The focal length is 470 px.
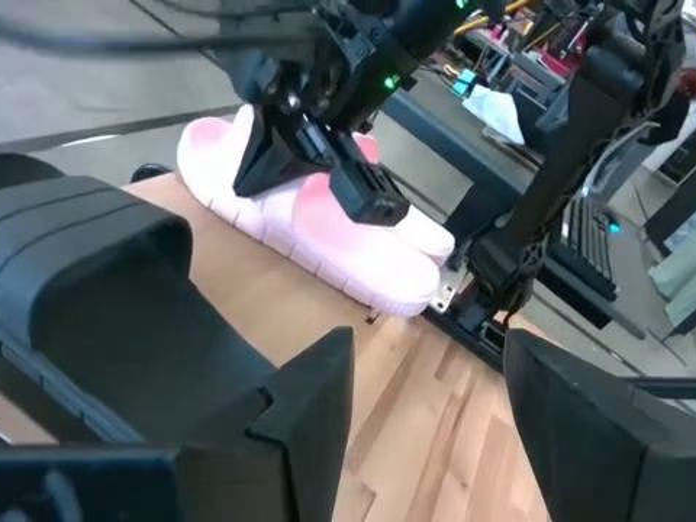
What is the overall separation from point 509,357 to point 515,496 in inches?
18.86

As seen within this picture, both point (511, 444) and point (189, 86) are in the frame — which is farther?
point (189, 86)

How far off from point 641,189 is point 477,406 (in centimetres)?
467.8

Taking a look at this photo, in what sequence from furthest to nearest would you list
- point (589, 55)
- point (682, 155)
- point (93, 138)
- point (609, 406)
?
point (682, 155) → point (93, 138) → point (589, 55) → point (609, 406)

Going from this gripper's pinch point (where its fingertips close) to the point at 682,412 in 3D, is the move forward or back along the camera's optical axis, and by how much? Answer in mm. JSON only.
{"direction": "back", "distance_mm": 46}

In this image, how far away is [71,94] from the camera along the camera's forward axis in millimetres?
2242

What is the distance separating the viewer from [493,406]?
58.8 centimetres

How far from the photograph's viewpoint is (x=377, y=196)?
0.28 m

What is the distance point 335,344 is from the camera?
9.6cm

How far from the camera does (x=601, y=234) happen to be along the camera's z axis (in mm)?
1003

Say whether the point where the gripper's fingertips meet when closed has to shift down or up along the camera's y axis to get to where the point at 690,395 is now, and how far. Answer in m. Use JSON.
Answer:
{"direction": "down", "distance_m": 0.147}

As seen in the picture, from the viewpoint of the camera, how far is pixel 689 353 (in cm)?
296.4

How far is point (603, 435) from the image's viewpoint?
0.207ft

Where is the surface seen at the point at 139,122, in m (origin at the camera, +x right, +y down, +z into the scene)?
(-0.985, -0.660, 2.326)

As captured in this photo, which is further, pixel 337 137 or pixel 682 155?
pixel 682 155

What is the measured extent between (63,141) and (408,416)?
2006 millimetres

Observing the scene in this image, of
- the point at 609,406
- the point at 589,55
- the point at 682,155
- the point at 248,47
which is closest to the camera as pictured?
the point at 609,406

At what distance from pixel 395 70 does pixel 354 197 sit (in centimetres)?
8.1

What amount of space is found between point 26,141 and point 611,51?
2.09 m

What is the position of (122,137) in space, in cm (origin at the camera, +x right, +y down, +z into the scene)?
(-100.6, -55.7, 219.7)

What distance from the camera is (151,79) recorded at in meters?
2.70

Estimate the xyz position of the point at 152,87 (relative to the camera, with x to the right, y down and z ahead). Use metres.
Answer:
(-1.049, -0.939, 2.638)

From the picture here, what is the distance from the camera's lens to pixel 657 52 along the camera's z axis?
1.246 feet

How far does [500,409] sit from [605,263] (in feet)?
1.57

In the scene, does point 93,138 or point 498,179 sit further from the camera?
point 93,138

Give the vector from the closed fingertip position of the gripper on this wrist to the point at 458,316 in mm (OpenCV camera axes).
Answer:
(138, 59, 544)

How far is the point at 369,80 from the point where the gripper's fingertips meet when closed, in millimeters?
212
